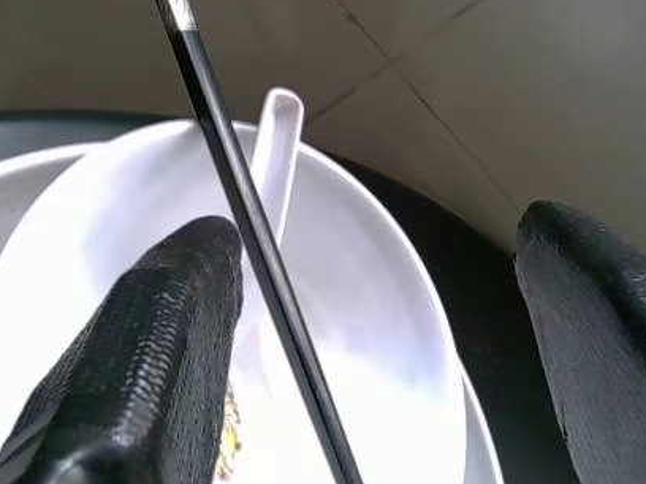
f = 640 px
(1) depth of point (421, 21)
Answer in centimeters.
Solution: 29.5 centimeters.
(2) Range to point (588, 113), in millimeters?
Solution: The camera is 295 millimeters from point (588, 113).
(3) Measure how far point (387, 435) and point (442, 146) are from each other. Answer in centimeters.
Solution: Somewhere around 18.7 centimeters.
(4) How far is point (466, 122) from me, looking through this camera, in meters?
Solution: 0.326 meters from the camera.
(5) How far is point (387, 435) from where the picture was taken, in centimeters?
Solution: About 19.9 centimeters.
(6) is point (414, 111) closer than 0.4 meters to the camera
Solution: yes
